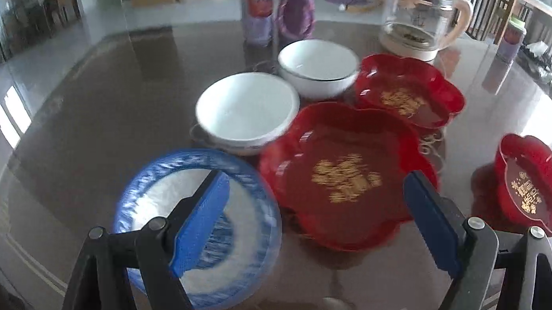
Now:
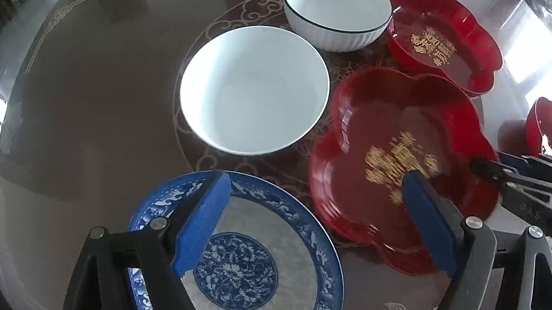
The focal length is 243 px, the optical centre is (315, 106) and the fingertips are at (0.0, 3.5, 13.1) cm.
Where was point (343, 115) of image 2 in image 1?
[301, 134]
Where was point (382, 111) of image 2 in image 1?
[334, 135]
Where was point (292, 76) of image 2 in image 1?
[276, 108]
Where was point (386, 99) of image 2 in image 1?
[338, 126]
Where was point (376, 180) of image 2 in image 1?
[320, 183]
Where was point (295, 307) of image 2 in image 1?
[237, 267]
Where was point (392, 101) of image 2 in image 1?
[343, 128]
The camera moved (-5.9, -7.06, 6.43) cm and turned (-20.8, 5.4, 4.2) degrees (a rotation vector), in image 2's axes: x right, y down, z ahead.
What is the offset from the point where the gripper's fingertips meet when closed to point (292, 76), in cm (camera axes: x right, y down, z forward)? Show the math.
Match in image 1: (276, 108)
Lens distortion: small
With the camera's turn undone = (276, 108) rotated by (20.8, -5.4, -4.2) degrees = (245, 19)
Shift in y = 19 - 76 = -57 px
Pixels from centre = 19 - 106 = -87 px
Depth = (focal length × move down - pixels from centre × move ahead) / shift = (243 × (-7.06) - (-87) × 6.43) / (-57) = (-1715.58 - (-559.41)) / (-57) = -1156.17 / (-57) = 20.3 cm
Right of the camera = (x - centre x) × depth / focal length = (292 - 315) × 20.3 / 243 = -1.9 cm
Down from the camera = (y - centre y) × depth / focal length = (76 - 106) × 20.3 / 243 = -2.5 cm
Offset = (right, down, depth) - fingertips = (-1.9, -2.5, 20.3) - (0.0, 3.5, 13.1) = (-1.9, -6.0, 7.2) cm
If I closed now, would that point be between the fingertips? no
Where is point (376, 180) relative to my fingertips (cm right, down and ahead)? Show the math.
Match in image 1: (320, 183)
Lens distortion: small
With the camera's turn undone = (320, 183) rotated by (20.8, -5.4, -4.2) degrees = (299, 93)
Shift in y = 93 - 180 = -87 px
Pixels from centre = 93 - 106 = -13 px
Depth = (focal length × move down - pixels from centre × move ahead) / shift = (243 × (-7.06) - (-13) × 6.43) / (-87) = (-1715.58 - (-83.59)) / (-87) = -1631.99 / (-87) = 18.8 cm
Right of the camera ≈ 5.0 cm
Down from the camera ≈ 6.1 cm
Offset = (right, down, depth) - fingertips = (5.0, 6.1, 18.8) - (0.0, 3.5, 13.1) = (5.0, 2.6, 5.7) cm
If I closed now, would that point be between the fingertips? no
